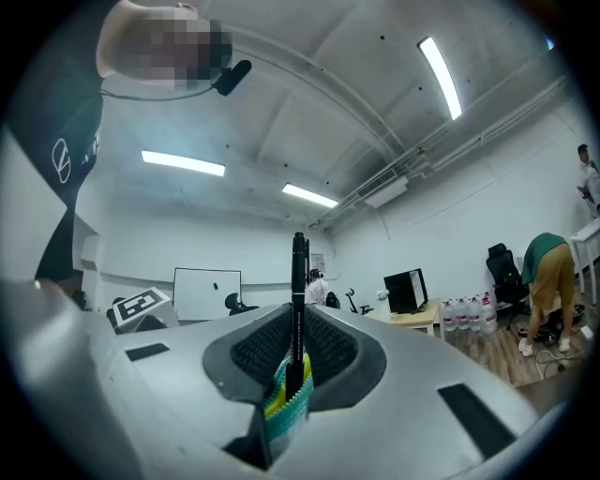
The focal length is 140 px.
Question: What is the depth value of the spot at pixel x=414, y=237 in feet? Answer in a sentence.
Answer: The spot at pixel x=414, y=237 sits 8.3 ft from the camera.

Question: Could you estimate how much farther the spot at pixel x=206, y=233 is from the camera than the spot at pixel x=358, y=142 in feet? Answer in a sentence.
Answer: How much farther the spot at pixel x=206, y=233 is than the spot at pixel x=358, y=142 from the camera: 1.6 ft.

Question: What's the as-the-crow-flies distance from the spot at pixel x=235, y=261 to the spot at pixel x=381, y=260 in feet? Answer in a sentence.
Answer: A string stretched from the spot at pixel x=235, y=261 to the spot at pixel x=381, y=260 would measure 11.0 ft.

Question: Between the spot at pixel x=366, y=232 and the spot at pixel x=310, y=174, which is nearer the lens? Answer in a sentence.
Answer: In the depth comparison of the spot at pixel x=310, y=174 and the spot at pixel x=366, y=232, the closer one is the spot at pixel x=310, y=174.

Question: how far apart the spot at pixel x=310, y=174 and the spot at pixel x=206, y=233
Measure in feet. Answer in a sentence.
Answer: From the spot at pixel x=310, y=174 to the spot at pixel x=206, y=233 it is 8.4 ft.

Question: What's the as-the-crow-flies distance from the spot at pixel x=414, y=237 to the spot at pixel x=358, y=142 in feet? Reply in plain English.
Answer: Straight-line distance, the spot at pixel x=414, y=237 to the spot at pixel x=358, y=142: 7.4 ft.

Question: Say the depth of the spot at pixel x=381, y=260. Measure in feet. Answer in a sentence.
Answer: The spot at pixel x=381, y=260 appears at a camera distance of 10.3 ft.

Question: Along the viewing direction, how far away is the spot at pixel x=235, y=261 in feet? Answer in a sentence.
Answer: In this image, the depth of the spot at pixel x=235, y=261 is roughly 9.4 ft.

